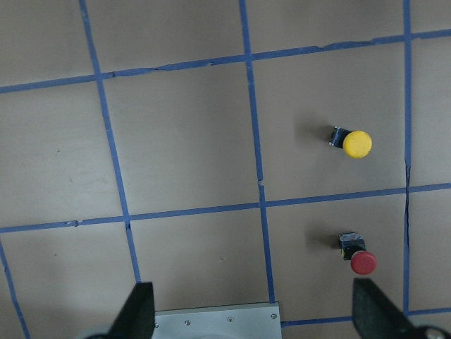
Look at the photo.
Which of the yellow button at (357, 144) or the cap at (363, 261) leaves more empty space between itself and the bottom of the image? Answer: the yellow button
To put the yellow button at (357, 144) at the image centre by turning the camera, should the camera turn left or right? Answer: right
